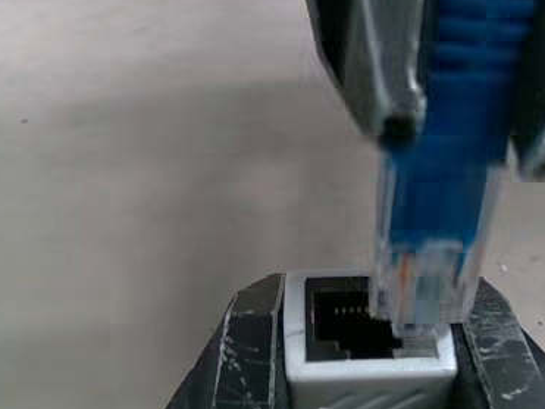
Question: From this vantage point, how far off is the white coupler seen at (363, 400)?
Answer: 0.068 m

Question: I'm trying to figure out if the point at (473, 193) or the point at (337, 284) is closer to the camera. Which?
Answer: the point at (473, 193)

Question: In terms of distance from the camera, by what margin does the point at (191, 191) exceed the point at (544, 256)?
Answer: 0.020 m

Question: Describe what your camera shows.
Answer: A blue cable with a clear network-style plug is held just above a white-framed socket, which sits between scuffed black pieces over a plain grey surface.

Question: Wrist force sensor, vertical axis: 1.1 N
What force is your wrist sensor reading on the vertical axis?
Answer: My wrist sensor reads 1.1 N on the vertical axis.

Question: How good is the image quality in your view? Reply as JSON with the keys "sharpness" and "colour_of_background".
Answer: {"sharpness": "somewhat blurry", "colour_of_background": "grey"}

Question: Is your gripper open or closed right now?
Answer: Closed on an object

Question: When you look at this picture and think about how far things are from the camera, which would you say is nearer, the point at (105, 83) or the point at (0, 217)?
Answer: the point at (0, 217)

